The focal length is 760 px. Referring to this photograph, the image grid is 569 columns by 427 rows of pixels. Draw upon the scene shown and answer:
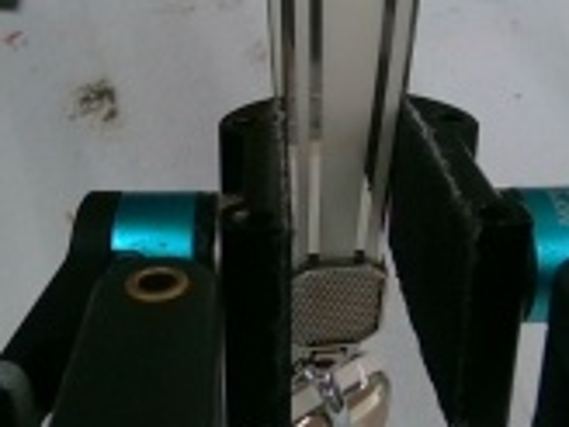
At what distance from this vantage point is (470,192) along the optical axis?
8.0cm

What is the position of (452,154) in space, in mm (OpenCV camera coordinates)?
(19, -7, 86)

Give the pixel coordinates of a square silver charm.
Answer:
(320,425)

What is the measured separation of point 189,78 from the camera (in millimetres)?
319

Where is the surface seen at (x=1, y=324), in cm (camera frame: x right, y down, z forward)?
(-9.8, 3.8, 26.4)

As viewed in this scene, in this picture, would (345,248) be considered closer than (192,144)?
Yes

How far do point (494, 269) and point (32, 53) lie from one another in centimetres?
28.5

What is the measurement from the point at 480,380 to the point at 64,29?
28.7 cm

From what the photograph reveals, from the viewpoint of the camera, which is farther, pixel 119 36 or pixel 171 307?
pixel 119 36

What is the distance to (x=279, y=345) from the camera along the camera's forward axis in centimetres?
8.1

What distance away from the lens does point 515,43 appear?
1.113ft

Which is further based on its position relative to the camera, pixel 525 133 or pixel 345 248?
pixel 525 133

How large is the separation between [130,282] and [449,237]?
3.5 centimetres

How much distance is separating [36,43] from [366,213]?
0.266 m

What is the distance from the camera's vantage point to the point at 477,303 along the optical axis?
0.263 ft

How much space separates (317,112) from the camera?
0.301 feet

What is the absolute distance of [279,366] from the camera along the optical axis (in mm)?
82

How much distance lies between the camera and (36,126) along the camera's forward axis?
30.2 cm
